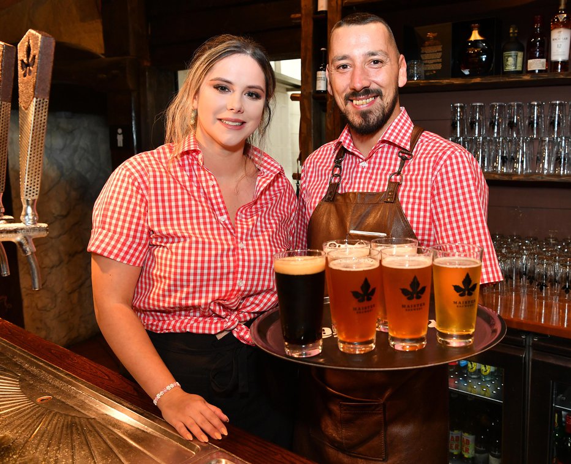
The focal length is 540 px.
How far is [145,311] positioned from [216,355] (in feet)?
0.82

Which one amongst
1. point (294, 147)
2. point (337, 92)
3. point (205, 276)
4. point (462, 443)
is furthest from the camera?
point (294, 147)

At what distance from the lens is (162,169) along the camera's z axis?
1.61 m

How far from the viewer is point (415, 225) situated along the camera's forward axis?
170 centimetres

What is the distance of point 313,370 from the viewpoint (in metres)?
1.67

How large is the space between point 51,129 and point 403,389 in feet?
14.0

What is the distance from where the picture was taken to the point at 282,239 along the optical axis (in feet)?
5.80

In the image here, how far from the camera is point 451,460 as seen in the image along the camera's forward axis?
2816 mm

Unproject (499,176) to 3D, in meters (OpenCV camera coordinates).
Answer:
(1.13, -0.29, 2.87)

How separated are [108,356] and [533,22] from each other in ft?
13.1

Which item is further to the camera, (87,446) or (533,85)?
(533,85)

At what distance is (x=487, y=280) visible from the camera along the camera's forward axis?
1.60 metres

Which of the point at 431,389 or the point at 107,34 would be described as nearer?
the point at 431,389

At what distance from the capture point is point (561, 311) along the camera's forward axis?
2439mm

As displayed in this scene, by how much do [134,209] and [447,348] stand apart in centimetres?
91

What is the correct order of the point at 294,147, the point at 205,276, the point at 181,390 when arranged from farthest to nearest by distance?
the point at 294,147 > the point at 205,276 > the point at 181,390

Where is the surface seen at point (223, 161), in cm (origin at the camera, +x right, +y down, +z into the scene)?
(-20, -23, 177)

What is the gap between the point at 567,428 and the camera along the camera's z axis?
248 centimetres

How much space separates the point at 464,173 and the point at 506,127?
1.52 meters

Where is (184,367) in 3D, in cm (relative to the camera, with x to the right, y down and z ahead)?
(-30, 40, 160)

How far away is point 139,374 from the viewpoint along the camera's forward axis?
140 centimetres

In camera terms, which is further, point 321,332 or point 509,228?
point 509,228

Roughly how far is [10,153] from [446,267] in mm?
4337
